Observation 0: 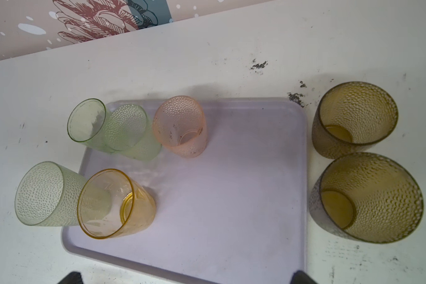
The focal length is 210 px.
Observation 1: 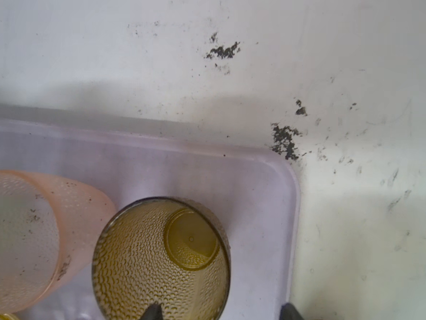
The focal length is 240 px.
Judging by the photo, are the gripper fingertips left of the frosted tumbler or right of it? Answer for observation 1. Right
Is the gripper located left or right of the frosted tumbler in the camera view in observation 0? Right
